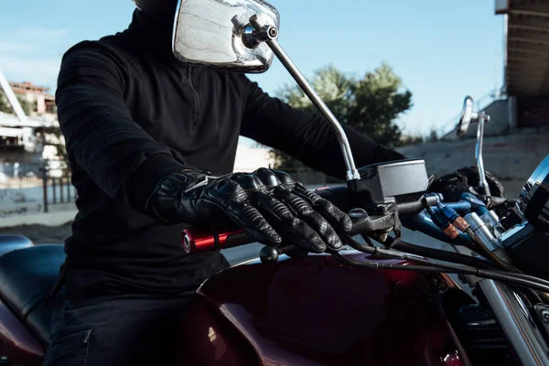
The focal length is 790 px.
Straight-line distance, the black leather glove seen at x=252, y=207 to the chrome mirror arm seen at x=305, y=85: 7 inches.
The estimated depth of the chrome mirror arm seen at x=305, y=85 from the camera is 38 inches.
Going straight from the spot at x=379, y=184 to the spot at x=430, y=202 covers 3 inches.
